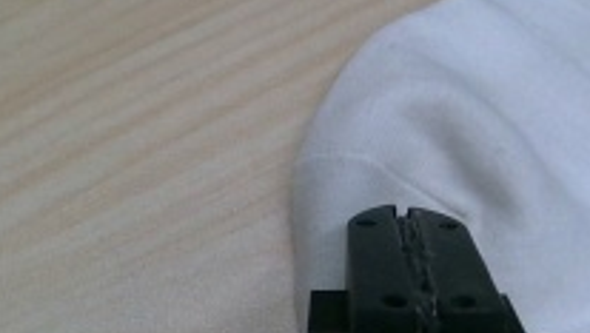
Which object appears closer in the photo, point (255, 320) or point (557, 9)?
point (255, 320)

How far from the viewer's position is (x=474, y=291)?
0.07 metres

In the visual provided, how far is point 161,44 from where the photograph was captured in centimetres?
14.6

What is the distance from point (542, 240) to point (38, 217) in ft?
0.30

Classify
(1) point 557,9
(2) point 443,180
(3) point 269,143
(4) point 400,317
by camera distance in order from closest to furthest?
(4) point 400,317
(2) point 443,180
(3) point 269,143
(1) point 557,9

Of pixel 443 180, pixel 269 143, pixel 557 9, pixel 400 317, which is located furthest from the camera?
pixel 557 9

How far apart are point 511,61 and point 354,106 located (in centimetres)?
4.1

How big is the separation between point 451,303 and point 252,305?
47 mm

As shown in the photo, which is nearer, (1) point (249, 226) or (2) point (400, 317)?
(2) point (400, 317)

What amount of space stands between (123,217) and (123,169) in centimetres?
1.1

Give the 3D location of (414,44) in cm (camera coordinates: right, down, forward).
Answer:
(2.6, -2.6, 13.4)

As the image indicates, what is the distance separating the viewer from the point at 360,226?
94 mm

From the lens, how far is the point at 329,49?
147 mm

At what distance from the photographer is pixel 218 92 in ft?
0.46

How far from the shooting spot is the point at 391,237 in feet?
0.29

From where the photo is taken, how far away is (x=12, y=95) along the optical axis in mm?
137

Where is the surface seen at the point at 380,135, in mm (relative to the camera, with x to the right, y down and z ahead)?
(16, -5, 112)

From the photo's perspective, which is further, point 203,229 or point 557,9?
point 557,9

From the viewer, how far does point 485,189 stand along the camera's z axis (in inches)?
4.21

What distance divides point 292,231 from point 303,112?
0.106 ft

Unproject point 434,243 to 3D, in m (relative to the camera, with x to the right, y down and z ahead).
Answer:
(0.020, 0.011, 0.088)

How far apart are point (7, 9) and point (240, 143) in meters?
0.07

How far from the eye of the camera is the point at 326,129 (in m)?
0.12
